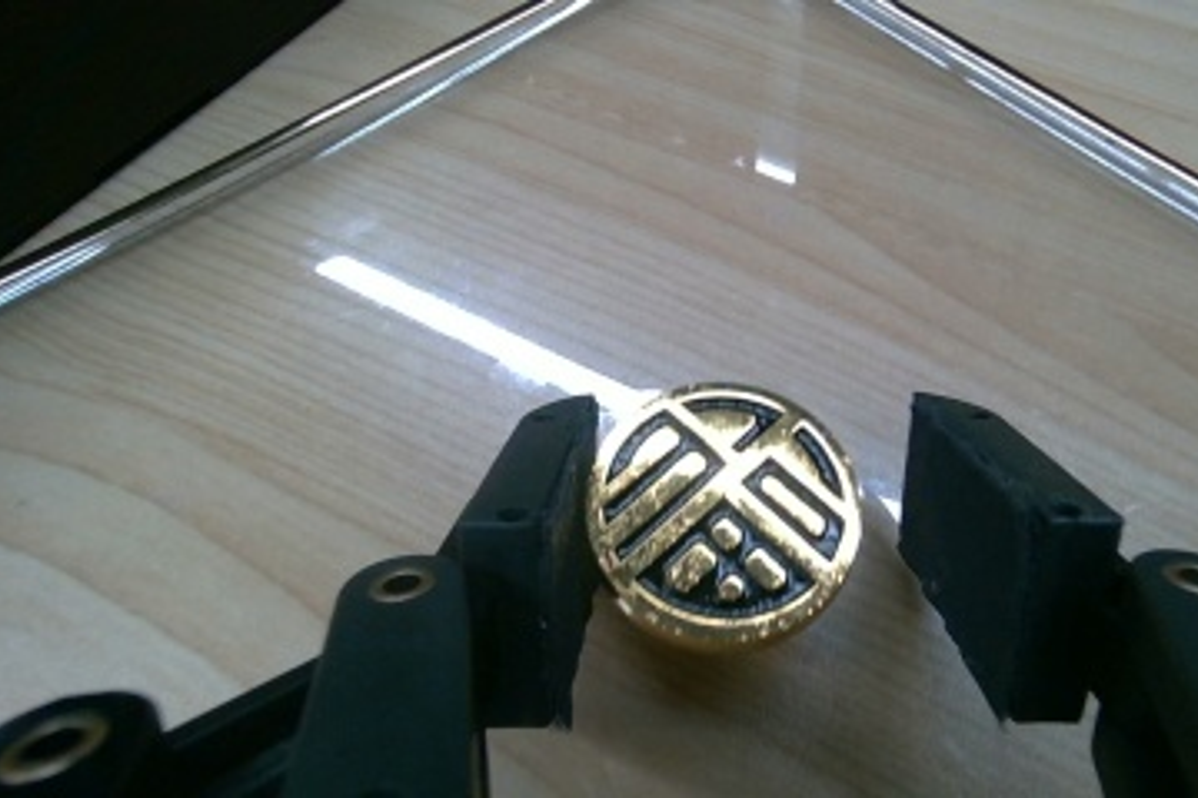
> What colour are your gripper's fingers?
My gripper's fingers are black.
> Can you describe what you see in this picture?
My two open gripper fingers are on either side of a round metallic object with a raised geometric design, above a clear, shiny sheet or tray with light reflecting off it.
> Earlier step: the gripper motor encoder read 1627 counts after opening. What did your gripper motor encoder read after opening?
It read 1627 counts.
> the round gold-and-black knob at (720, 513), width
3.0 cm
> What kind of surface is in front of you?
It is a light wood-grain surface, seen through a clear, glossy layer.
